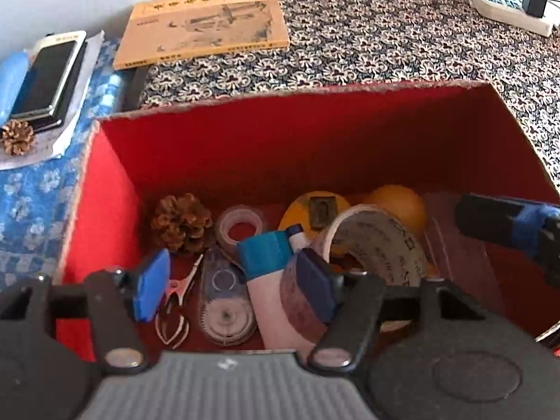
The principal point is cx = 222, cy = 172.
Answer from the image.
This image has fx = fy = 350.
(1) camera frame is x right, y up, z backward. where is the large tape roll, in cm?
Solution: 10.1, -4.8, -22.9
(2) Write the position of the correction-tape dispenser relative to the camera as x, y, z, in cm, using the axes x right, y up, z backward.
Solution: -0.5, -10.2, -25.3
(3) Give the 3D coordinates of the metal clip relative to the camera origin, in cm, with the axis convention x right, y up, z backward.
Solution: -4.0, -10.1, -25.7
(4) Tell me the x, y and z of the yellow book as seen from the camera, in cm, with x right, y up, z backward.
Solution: -4.2, 21.2, -49.7
